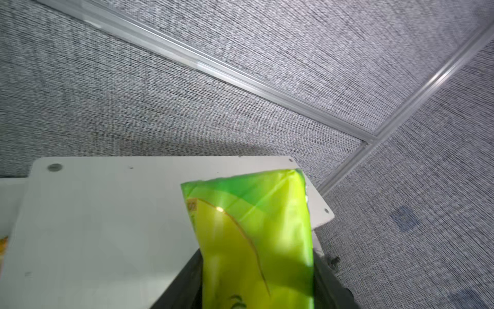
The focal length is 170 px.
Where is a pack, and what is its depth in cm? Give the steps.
Pixel: (257, 235)
Opposite edges: (200, 252), (311, 237)
Size in the image = sqrt((311 - 200)^2 + (252 - 237)^2) = 112 px
Real size ≈ 4.7 cm
Depth = focal length * real size / size in the image = 170 * 4.7 / 112 = 7.1 cm
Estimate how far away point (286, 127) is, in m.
0.635
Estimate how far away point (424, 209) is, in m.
0.561
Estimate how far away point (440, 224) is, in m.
0.523
